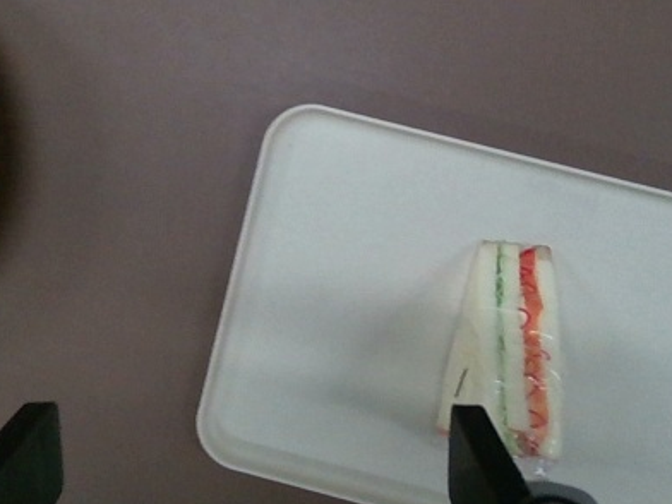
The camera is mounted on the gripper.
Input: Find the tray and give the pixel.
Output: x=340, y=276
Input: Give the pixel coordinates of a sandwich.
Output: x=511, y=335
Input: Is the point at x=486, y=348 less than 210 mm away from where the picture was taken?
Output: No
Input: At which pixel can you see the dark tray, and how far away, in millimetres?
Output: No dark tray in view, so I can't say.
